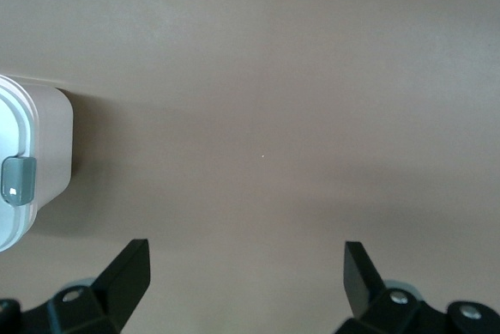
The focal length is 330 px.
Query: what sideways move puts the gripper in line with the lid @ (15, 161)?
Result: 33 cm left or so.
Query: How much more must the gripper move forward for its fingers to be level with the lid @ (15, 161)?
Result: Looks like 27 cm.
